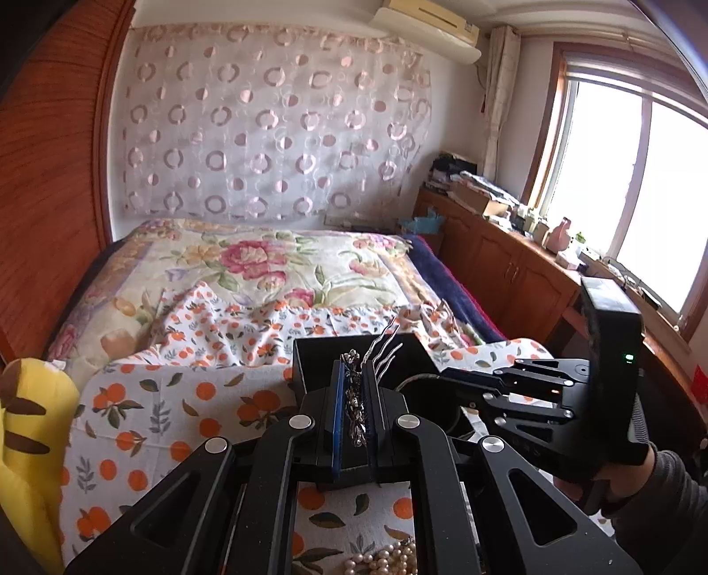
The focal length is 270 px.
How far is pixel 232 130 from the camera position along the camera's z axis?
1.424 m

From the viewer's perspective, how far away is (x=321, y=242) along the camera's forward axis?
47.59 inches

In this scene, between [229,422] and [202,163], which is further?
[202,163]

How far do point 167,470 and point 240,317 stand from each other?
1.873 ft

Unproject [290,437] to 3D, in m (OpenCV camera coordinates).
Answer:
(-0.018, 0.039, 0.070)

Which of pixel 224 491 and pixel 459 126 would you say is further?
pixel 459 126

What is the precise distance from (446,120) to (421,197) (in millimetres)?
722

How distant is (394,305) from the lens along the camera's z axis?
36.18 inches

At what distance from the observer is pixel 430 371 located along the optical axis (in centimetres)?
24.9

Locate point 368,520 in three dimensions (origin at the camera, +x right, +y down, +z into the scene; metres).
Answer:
(0.012, 0.174, 0.164)

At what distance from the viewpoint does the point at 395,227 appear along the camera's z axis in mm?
2098

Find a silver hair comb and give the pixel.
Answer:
(355, 405)

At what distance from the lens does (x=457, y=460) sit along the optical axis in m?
0.063

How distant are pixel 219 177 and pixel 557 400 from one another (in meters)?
2.026

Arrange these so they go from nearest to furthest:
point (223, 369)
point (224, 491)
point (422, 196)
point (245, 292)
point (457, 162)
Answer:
1. point (224, 491)
2. point (223, 369)
3. point (245, 292)
4. point (457, 162)
5. point (422, 196)

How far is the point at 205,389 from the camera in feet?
0.762

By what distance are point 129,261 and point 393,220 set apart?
1.924m

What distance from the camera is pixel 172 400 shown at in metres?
0.209
